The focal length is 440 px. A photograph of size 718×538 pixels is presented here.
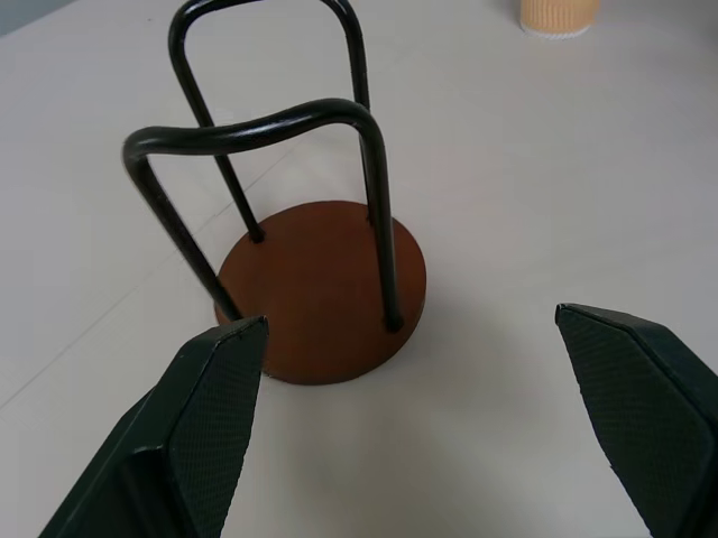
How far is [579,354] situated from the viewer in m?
0.095

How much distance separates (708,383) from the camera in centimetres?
6.5

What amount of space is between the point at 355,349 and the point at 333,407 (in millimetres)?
26

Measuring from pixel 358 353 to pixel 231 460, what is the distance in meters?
0.117

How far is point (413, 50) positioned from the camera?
0.341 m

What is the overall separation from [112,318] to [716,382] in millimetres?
245

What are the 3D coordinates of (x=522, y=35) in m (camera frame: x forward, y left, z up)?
(0.339, -0.126, 0.183)

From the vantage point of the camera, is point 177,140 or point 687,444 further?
point 177,140

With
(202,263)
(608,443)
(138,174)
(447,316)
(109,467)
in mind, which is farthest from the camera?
(447,316)

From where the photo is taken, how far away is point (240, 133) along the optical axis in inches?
3.92

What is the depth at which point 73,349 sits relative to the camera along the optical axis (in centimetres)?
22.1

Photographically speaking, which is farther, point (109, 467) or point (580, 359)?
point (580, 359)

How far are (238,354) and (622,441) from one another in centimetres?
7.3

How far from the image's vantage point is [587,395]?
9.2 centimetres

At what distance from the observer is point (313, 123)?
0.342 ft

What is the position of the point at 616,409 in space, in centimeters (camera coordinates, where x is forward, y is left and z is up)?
(8.0, -4.7, -2.6)

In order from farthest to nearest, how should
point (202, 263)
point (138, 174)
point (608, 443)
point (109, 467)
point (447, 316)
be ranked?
point (447, 316), point (202, 263), point (138, 174), point (608, 443), point (109, 467)

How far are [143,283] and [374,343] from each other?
13.4 cm

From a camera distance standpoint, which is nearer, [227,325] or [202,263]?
[227,325]

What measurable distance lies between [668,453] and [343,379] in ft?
0.442

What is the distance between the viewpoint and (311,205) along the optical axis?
24.8cm

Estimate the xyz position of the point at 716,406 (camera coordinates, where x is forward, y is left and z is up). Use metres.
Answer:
(0.060, -0.050, -0.019)

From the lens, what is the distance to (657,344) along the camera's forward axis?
7.3cm
